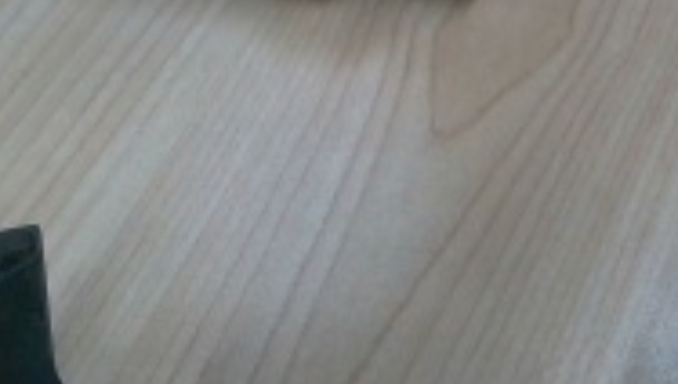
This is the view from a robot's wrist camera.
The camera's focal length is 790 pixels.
At what distance from the camera does the point at x=513, y=360 appear?
Answer:
approximately 0.113 m
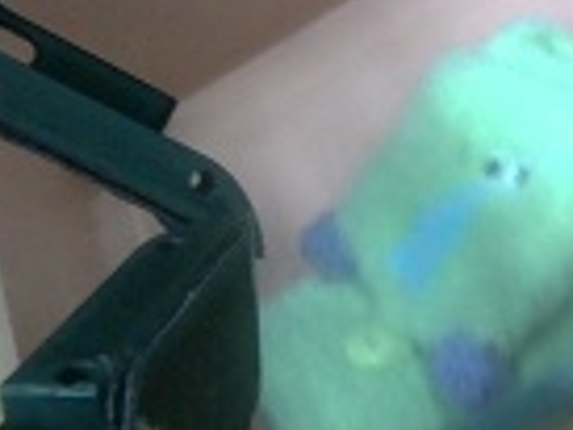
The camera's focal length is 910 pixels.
At what distance from the camera does the point at x=115, y=181 appear?
Answer:
approximately 0.113 m
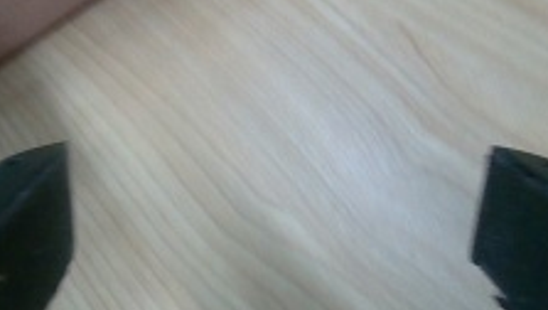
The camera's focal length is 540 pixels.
At what distance from the camera does the point at x=153, y=129 appear?
Answer:
approximately 0.224 m
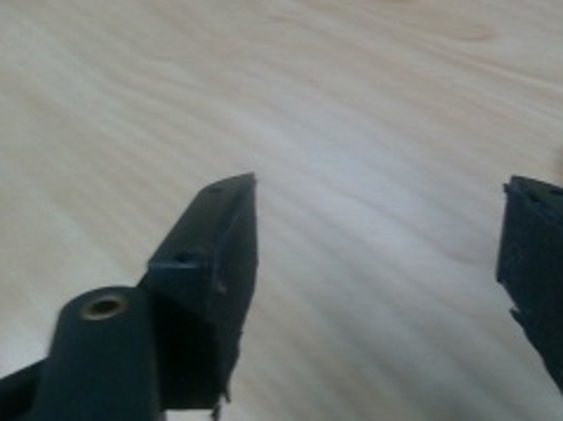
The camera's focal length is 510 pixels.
At what distance from the camera does the point at x=462, y=372 appear?
Answer:
approximately 0.144 m
